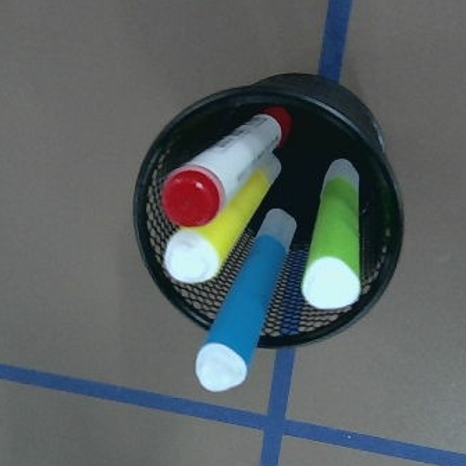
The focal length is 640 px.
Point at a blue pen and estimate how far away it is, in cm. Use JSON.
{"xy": [224, 358], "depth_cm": 18.9}
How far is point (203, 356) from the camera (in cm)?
19.0
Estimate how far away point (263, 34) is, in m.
0.284
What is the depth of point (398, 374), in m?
0.332
